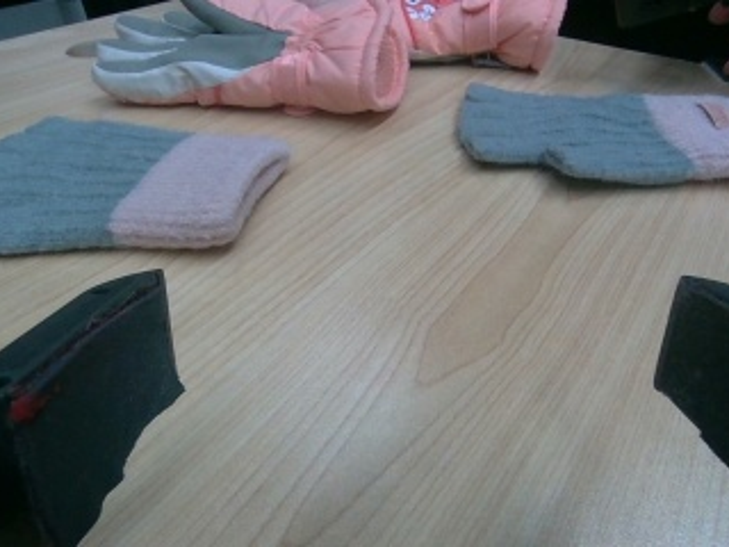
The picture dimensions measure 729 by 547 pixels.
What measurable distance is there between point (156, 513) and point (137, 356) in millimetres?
67

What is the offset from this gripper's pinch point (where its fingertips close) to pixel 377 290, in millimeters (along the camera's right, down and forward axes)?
(-6, -1, 71)

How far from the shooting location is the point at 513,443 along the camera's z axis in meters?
0.138

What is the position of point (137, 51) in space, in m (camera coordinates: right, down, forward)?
(-0.147, -0.144, 0.320)

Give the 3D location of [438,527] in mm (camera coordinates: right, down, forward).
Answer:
(18, 62, 121)

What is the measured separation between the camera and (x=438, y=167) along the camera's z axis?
25.2 centimetres

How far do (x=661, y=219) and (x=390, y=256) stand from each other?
0.124 metres

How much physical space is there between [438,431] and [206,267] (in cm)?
11.0

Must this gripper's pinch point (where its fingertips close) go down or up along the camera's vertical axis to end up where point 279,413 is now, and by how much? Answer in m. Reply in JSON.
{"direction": "down", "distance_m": 0.034}

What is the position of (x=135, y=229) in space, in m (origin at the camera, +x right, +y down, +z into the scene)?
(-0.093, -0.018, 0.201)

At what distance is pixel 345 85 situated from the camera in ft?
0.868

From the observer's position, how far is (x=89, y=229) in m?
0.200

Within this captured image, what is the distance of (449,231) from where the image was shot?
212 millimetres

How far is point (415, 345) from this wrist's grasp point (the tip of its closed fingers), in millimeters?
54

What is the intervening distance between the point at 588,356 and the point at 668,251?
0.242 ft

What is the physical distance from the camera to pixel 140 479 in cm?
13.1

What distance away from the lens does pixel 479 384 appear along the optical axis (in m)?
0.153

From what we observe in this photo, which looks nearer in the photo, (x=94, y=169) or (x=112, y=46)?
(x=94, y=169)

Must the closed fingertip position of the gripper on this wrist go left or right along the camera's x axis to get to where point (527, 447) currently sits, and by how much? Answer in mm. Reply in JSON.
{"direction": "right", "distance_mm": 35}

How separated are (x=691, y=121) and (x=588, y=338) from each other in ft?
0.547

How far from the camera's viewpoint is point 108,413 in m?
0.071

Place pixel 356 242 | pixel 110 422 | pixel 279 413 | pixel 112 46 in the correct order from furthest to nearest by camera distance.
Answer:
pixel 112 46 → pixel 356 242 → pixel 279 413 → pixel 110 422

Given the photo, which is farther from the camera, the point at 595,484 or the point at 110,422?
the point at 595,484

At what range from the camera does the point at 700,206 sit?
8.85 inches

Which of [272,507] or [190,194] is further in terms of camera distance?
[190,194]

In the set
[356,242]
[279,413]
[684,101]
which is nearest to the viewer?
[279,413]

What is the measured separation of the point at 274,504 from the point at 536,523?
66 millimetres
